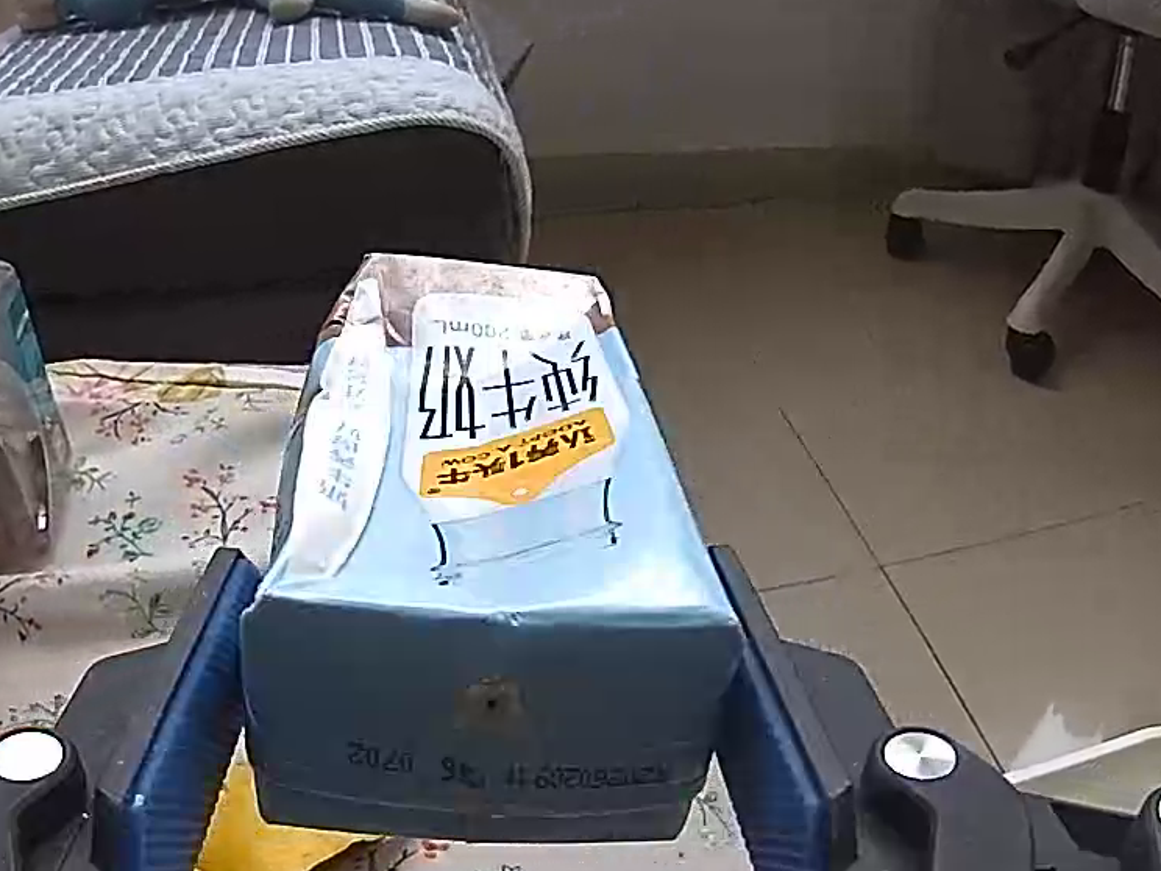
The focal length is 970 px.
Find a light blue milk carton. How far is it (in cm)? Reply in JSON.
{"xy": [492, 636], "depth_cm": 9.0}
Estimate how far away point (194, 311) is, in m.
0.704
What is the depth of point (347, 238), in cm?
68.4
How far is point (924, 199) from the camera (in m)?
1.251
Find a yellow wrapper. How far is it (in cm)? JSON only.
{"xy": [248, 860], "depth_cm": 27.9}
